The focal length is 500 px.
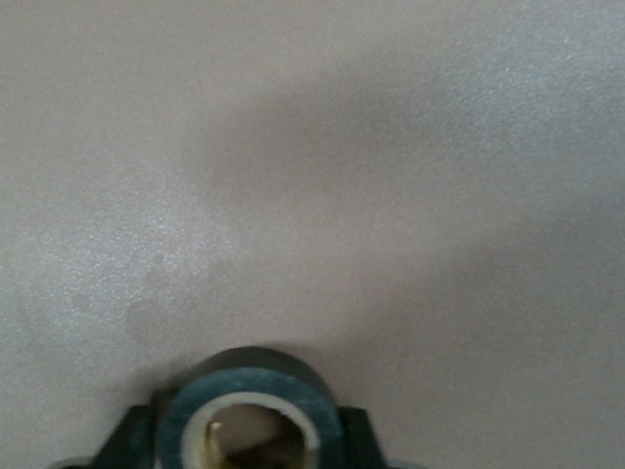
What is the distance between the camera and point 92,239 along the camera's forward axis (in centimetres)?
14.5

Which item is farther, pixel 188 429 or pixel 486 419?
pixel 486 419

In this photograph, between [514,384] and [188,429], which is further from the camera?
[514,384]

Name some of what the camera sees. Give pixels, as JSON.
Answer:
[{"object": "black tape ring", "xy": [249, 370]}]

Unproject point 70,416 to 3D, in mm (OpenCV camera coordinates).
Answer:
(-76, 57, 148)

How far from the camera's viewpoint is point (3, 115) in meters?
0.142

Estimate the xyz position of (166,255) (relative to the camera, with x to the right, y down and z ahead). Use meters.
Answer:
(-0.043, 0.006, 0.146)

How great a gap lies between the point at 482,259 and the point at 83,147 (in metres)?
0.121

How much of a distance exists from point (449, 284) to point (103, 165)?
10.7 centimetres

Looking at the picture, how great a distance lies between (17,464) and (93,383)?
38mm

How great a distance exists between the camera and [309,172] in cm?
14.5

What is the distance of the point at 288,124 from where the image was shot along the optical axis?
14.4 centimetres

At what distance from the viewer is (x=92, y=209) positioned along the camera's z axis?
0.144 meters

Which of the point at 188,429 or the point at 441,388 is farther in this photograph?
the point at 441,388

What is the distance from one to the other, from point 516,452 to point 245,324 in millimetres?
91

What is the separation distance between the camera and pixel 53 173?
0.143 m

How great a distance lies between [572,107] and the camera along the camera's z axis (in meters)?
0.146

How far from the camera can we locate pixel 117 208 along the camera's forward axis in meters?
0.144
